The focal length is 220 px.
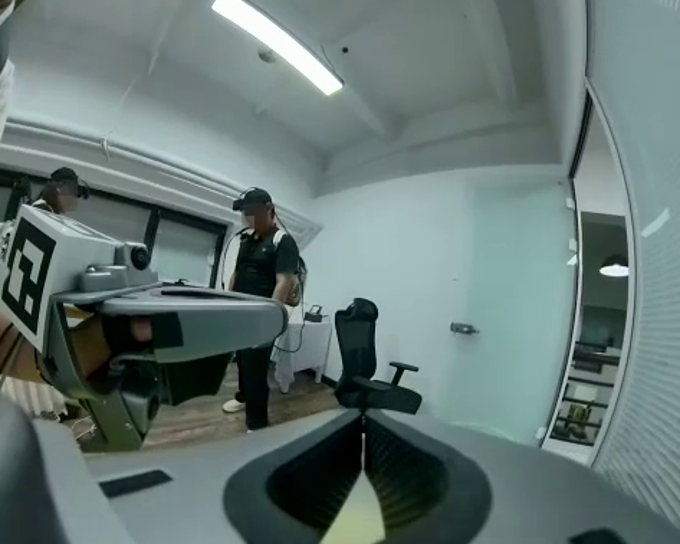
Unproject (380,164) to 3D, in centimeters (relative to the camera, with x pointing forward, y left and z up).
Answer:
(250.1, -46.0, 130.4)

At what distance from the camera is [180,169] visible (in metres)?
1.655

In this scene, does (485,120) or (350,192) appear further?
(350,192)

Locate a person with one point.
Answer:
[255,266]

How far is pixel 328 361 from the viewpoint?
8.211ft

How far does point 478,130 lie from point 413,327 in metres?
2.085

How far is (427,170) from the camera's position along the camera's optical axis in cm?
205.9

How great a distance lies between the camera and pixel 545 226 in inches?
46.92

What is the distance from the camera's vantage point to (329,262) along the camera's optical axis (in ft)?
8.797

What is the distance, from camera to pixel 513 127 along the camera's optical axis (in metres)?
1.525

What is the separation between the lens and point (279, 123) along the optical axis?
2.670 metres

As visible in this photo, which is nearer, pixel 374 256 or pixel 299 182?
pixel 374 256

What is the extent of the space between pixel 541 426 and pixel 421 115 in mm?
3282

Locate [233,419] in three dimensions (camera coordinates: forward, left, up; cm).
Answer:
(140.9, 87.9, -112.9)

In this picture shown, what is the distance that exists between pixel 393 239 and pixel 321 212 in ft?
4.174

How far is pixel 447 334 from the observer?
5.134ft

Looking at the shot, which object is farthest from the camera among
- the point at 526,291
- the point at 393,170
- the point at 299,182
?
the point at 299,182

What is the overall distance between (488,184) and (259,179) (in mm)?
2490
